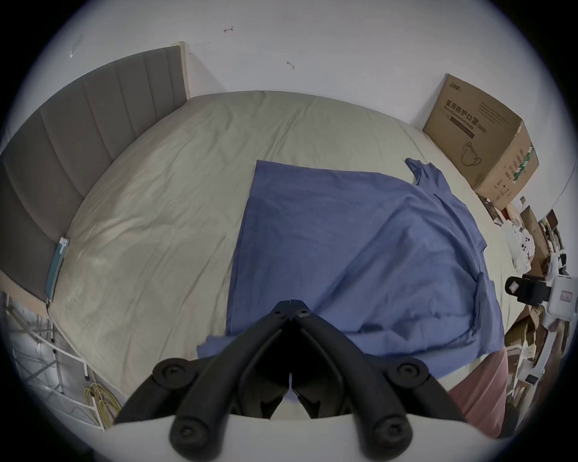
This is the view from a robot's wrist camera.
The depth at the surface at (378, 181) is 0.317 m.
From the viewpoint of this photo, the surface at (142, 272) is 0.179 m away.
Comparing how far the surface at (203, 198) and the surface at (204, 322) are from the camera, the nearer is the surface at (204, 322).
Measured in 3D, the distance from the surface at (222, 119) to the surface at (203, 198) is 0.366 m.
The surface at (344, 107) has a depth from the camera of 0.653 m.
From the lens, the surface at (314, 303) is about 0.186 m away.
